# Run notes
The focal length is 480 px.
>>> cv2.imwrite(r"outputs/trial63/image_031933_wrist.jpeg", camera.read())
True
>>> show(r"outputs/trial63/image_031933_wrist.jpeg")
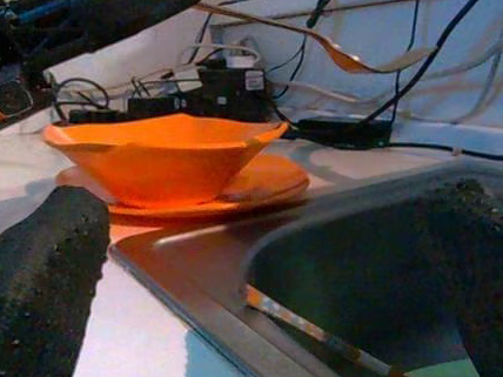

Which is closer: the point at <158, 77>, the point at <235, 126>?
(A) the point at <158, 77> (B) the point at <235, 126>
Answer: B
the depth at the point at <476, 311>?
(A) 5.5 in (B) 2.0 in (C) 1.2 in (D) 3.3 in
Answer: D
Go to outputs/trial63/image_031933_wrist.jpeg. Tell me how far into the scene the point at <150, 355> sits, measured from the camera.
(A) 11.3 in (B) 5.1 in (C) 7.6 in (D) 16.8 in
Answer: C
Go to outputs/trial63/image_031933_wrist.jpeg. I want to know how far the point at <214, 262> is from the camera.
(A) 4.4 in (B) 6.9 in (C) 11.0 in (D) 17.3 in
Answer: C
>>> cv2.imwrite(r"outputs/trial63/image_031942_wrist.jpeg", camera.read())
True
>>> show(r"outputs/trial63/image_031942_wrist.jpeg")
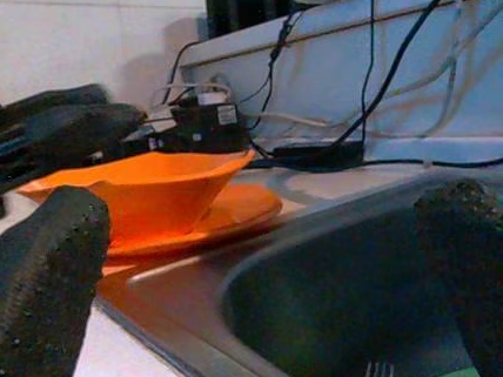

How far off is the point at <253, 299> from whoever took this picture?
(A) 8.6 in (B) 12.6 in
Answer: B
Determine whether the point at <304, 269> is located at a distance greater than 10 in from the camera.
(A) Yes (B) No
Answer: A
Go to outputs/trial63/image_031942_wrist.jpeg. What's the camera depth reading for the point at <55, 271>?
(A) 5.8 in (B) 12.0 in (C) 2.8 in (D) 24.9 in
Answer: C
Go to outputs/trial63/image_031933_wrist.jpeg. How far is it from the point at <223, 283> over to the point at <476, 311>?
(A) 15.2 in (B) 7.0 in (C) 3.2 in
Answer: B
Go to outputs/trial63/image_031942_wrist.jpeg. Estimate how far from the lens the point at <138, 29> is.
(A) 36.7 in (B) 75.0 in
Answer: A
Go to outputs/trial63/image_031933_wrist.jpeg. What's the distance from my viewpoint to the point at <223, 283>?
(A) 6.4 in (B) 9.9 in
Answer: B
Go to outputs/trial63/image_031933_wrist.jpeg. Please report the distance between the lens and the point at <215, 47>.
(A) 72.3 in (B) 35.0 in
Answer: B
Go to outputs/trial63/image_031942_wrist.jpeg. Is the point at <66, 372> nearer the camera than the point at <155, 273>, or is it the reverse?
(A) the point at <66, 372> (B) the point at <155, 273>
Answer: A
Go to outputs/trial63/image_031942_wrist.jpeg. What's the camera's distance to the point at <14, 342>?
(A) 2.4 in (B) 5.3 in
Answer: A
